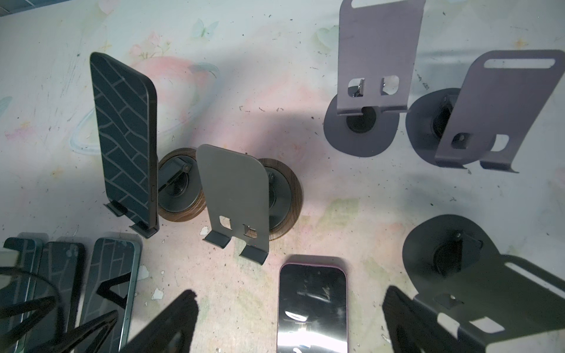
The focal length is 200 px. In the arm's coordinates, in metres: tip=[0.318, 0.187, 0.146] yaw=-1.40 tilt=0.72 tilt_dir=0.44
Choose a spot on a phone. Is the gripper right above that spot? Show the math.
Phone: pixel (312, 286)
Spot straight below the gripper: (313, 260)
Offset right in the picture ≈ -0.001 m
Offset up in the picture ≈ -0.022 m
Picture right, in the arm's axes = (cos(yaw), sin(yaw)) = (cos(-1.40), sin(-1.40)) = (0.170, -0.985)
Picture up, in the arm's axes = (-sin(yaw), cos(yaw)) = (0.985, 0.170)
Move = offset right × picture right + offset up × picture up = -0.001 × (0.170, -0.985) + (-0.022) × (0.985, 0.170) = (-0.022, -0.003) m
Target = tip + move = (0.318, 0.187) + (-0.022, -0.003) = (0.296, 0.184) m
Distance to move = √((-0.022)² + (-0.003)²) = 0.022 m
Lined up (within 0.02 m)? 0.022 ≥ 0.02, so no
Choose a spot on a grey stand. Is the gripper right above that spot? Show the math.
Grey stand: pixel (377, 50)
Spot straight below the gripper: (313, 260)
Offset right in the picture ≈ 0.065 m
Offset up in the picture ≈ 0.161 m
Picture right, in the arm's axes = (cos(yaw), sin(yaw)) = (cos(-1.40), sin(-1.40)) = (0.170, -0.985)
Picture up, in the arm's axes = (-sin(yaw), cos(yaw)) = (0.985, 0.170)
Move = offset right × picture right + offset up × picture up = 0.065 × (0.170, -0.985) + 0.161 × (0.985, 0.170) = (0.170, -0.037) m
Target = tip + move = (0.318, 0.187) + (0.170, -0.037) = (0.488, 0.150) m
Distance to move = √(0.170² + (-0.037)²) = 0.174 m
Lined up (within 0.02 m)? 0.174 ≥ 0.02, so no
